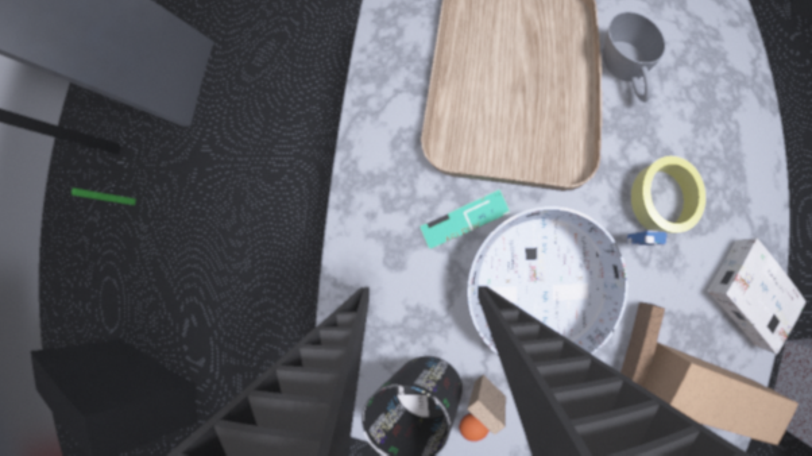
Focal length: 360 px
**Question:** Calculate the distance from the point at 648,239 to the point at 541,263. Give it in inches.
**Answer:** ~6 inches

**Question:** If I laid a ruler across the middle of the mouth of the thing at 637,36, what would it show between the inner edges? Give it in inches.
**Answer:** ~3 inches

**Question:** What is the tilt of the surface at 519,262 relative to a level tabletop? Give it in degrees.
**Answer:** ~0°

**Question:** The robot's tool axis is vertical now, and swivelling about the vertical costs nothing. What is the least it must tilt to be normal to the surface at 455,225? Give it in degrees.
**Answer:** ~0°

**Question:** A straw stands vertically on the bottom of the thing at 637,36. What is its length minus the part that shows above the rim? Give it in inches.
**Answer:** ~3 inches

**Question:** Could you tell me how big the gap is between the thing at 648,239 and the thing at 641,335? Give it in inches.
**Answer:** ~3 inches

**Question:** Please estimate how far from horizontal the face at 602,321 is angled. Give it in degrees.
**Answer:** ~87°

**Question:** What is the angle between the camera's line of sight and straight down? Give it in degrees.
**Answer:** ~16°

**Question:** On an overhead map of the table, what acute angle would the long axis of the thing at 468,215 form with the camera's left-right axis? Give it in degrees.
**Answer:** ~23°

